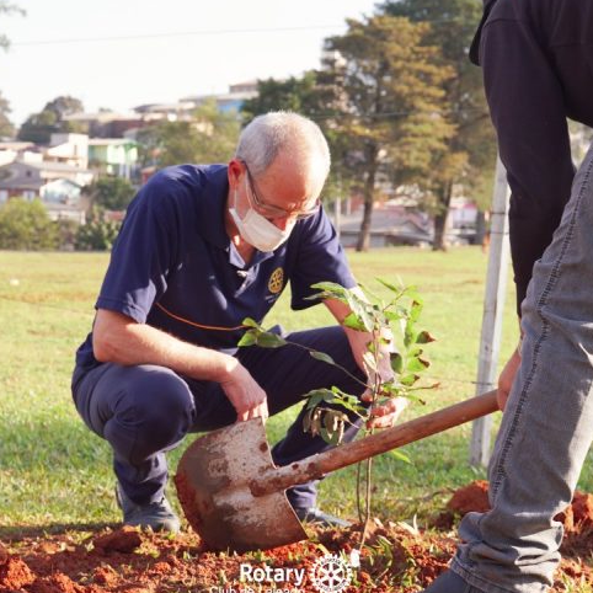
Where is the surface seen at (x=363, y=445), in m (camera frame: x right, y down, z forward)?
(0.18, 0.41, 3.03)

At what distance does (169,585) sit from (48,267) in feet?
90.2

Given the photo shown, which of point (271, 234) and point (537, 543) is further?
point (271, 234)

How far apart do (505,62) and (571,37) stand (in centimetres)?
15

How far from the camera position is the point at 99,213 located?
171ft

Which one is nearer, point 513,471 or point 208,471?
point 513,471

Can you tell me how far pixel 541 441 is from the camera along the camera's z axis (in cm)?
235

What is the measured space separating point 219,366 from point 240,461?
0.36 meters

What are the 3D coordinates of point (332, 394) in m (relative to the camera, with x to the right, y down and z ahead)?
(0.10, 0.28, 3.18)

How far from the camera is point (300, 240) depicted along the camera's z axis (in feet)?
12.8

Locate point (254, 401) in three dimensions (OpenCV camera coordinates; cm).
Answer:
(-14, 34, 356)

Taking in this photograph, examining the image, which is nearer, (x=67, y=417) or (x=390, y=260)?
(x=67, y=417)

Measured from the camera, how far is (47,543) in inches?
142

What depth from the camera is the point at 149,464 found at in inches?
149

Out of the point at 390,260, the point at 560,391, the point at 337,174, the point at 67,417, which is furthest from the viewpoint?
the point at 337,174

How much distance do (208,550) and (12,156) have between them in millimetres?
52828

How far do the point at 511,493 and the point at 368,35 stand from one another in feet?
159

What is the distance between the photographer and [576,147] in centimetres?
5218

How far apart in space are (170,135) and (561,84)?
53376 millimetres

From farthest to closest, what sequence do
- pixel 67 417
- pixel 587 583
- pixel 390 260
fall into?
pixel 390 260
pixel 67 417
pixel 587 583

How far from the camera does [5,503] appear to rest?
4213mm

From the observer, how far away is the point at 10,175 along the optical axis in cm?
5558

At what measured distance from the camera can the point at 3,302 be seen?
16.9m
